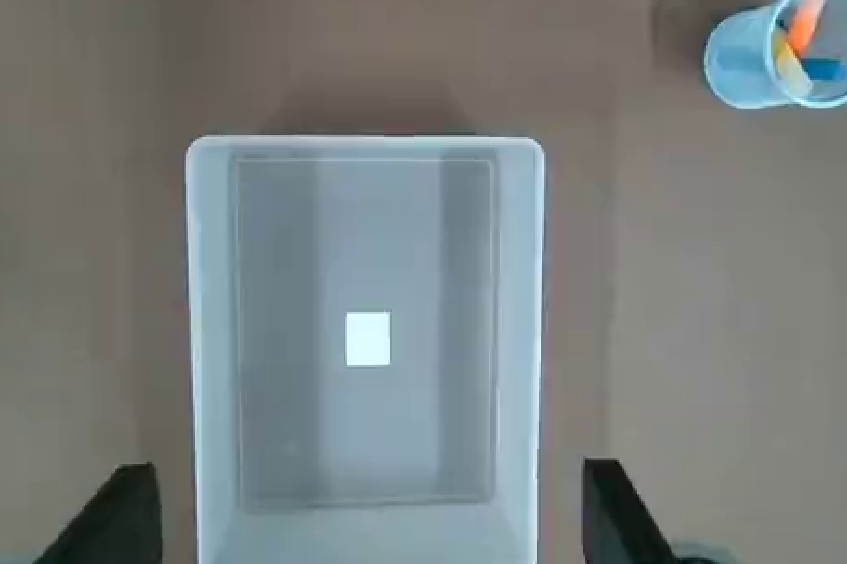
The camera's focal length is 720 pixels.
Operator: What is the lateral distance, with direction, from the gripper tips to the small white label?
Robot: The sideways correction needed to align the end effector with the small white label is 3.4 cm to the left.
Operator: How far must the jaws travel forward to reach the level of the small white label?
Robot: The forward offset of the small white label from the gripper's fingertips along the gripper's pointing direction is 43.1 cm.
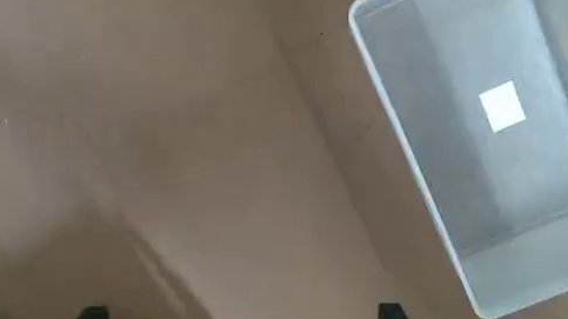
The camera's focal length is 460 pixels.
Operator: What is the lateral distance, with direction, from the gripper tips to the small white label?
Robot: The sideways correction needed to align the end effector with the small white label is 24.7 cm to the right.
Operator: How far must the jaws travel forward to reach the level of the small white label?
Robot: The forward offset of the small white label from the gripper's fingertips along the gripper's pointing direction is 33.3 cm.
